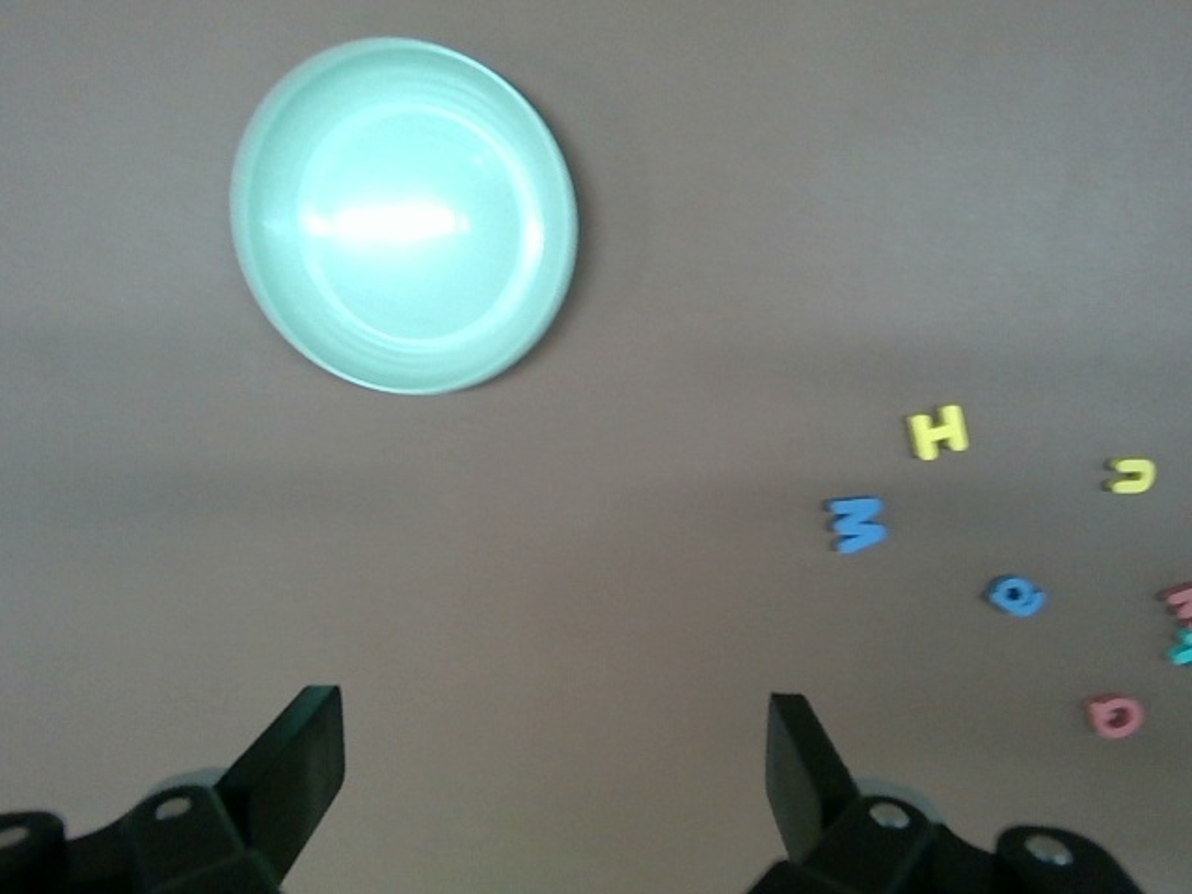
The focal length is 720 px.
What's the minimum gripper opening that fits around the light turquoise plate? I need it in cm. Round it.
20

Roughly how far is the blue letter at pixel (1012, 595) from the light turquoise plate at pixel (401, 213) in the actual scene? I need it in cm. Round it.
48

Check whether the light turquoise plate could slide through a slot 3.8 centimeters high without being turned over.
yes

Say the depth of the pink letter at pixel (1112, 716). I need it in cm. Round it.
52

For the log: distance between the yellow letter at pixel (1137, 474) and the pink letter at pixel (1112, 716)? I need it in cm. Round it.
18

